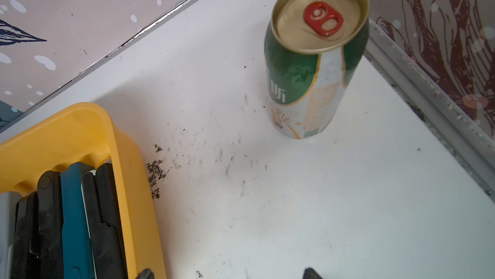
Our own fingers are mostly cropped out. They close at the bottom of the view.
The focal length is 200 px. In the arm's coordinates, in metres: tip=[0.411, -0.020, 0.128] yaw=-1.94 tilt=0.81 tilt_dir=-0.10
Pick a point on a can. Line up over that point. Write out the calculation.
Can: at (318, 31)
Going straight down, the gripper lands at: (259, 255)
Offset right in the picture ≈ 0.054 m
Offset up in the picture ≈ 0.125 m
Picture right, in the arm's axes = (cos(yaw), sin(yaw)) = (cos(-1.94), sin(-1.94)) = (-0.361, -0.933)
Picture up, in the arm's axes = (-sin(yaw), cos(yaw)) = (0.933, -0.361)
Move = offset right · picture right + offset up · picture up = 0.054 · (-0.361, -0.933) + 0.125 · (0.933, -0.361) = (0.097, -0.096) m
Goal = tip + move = (0.411, -0.020) + (0.097, -0.096) = (0.508, -0.116) m
Length of the move = √(0.097² + (-0.096)²) = 0.136 m
Lined up to begin with (within 0.02 m)? 0.136 ≥ 0.02, so no
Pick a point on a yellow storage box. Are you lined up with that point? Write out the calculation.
Yellow storage box: at (79, 135)
Going straight down, the gripper lands at: (259, 255)
Offset right in the picture ≈ -0.205 m
Offset up in the picture ≈ 0.122 m
Picture right, in the arm's axes = (cos(yaw), sin(yaw)) = (cos(-1.94), sin(-1.94)) = (-0.361, -0.933)
Picture up, in the arm's axes = (-sin(yaw), cos(yaw)) = (0.933, -0.361)
Move = offset right · picture right + offset up · picture up = -0.205 · (-0.361, -0.933) + 0.122 · (0.933, -0.361) = (0.188, 0.147) m
Goal = tip + move = (0.411, -0.020) + (0.188, 0.147) = (0.599, 0.127) m
Length of the move = √(0.188² + 0.147²) = 0.239 m
Lined up (within 0.02 m)? 0.239 ≥ 0.02, so no
